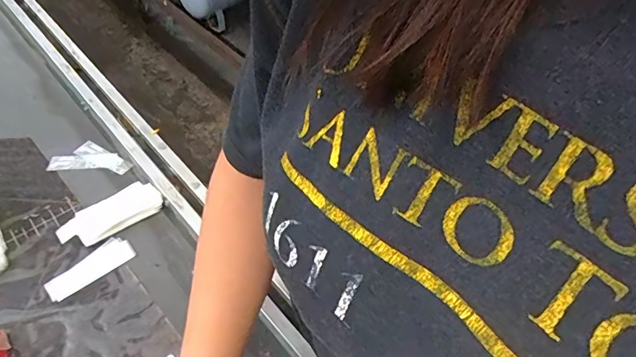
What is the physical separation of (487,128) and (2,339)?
1.827 feet

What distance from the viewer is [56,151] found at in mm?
681

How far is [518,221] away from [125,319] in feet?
1.569

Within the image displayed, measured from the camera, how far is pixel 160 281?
0.550 meters

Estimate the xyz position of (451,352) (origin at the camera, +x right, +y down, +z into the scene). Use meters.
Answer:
(0.058, 0.075, 0.194)

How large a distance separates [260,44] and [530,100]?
0.159 meters

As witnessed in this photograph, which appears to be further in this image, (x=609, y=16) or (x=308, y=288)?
(x=308, y=288)

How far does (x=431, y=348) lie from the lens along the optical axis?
0.201 metres

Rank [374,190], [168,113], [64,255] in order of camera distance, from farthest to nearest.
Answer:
[168,113]
[64,255]
[374,190]

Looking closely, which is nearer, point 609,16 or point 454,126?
point 609,16

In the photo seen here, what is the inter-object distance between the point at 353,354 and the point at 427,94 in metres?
0.138

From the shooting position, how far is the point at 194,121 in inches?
76.48

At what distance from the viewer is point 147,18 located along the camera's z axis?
7.643 ft

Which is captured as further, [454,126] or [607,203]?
[454,126]

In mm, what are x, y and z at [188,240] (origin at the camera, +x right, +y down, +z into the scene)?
(-170, 81, 587)

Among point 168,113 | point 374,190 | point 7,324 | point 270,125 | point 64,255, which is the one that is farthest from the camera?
point 168,113

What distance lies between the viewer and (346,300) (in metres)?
0.225

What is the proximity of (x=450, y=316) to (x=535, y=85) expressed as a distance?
10.1 centimetres

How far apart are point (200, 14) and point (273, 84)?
92.92 inches

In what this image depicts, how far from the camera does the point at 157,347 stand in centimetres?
49.9

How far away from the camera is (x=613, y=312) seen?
15.7 centimetres

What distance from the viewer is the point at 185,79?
7.073 feet

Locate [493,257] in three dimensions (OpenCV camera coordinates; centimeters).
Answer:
(7.2, 3.2, 18.5)
